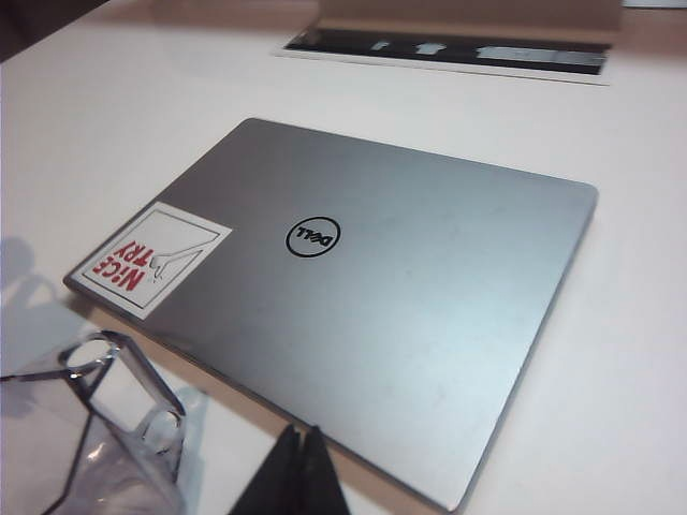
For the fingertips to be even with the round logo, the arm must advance 24.1 cm.
